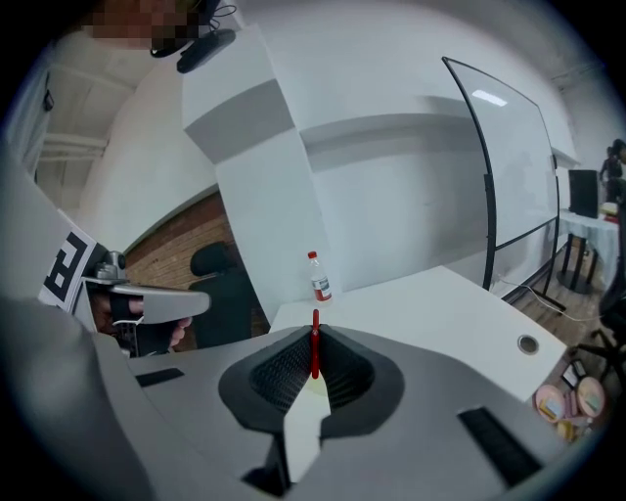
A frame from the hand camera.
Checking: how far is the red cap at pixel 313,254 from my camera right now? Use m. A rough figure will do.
approx. 0.51 m

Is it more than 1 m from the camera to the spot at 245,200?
no

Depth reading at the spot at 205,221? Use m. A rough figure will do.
approx. 0.75 m

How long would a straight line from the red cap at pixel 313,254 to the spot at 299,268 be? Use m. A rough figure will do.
approx. 0.12 m

